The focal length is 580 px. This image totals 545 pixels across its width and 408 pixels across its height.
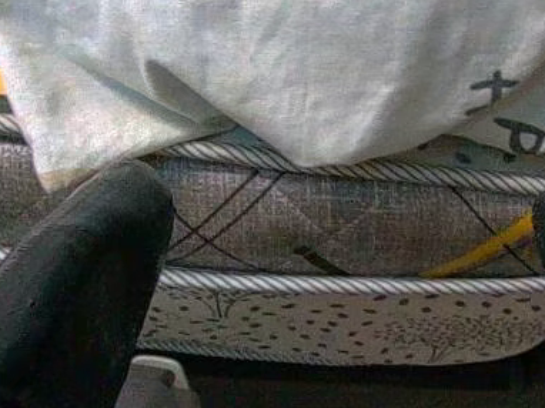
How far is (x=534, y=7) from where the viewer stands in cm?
18.3

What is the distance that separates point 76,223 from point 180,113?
157 mm

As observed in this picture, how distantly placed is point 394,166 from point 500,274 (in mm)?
90

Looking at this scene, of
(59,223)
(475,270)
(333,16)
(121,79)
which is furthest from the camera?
(475,270)

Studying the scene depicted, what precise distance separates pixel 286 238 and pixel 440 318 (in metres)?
0.125

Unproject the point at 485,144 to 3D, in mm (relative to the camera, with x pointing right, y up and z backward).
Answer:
(90, 25, -242)

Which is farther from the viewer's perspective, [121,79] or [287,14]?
[121,79]

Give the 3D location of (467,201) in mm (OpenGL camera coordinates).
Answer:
(87, 1, -257)

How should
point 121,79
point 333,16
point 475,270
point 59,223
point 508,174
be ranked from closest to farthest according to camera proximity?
point 59,223
point 333,16
point 121,79
point 508,174
point 475,270

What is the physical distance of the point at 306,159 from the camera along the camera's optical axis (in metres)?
0.217

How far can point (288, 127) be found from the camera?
0.210 m

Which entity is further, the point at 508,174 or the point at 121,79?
the point at 508,174

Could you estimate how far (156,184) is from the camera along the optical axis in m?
0.098

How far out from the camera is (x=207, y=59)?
20.3 cm

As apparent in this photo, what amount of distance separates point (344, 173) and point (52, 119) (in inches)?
4.68

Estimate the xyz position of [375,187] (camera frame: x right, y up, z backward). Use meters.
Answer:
(0.046, 0.007, -0.256)

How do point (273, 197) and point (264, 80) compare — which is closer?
point (264, 80)

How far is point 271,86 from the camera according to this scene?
204mm

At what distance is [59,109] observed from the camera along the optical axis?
22.6 centimetres

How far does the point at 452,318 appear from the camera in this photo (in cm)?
33.5

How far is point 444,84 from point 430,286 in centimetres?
11.7

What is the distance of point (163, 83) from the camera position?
0.216m

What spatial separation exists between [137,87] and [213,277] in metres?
0.101
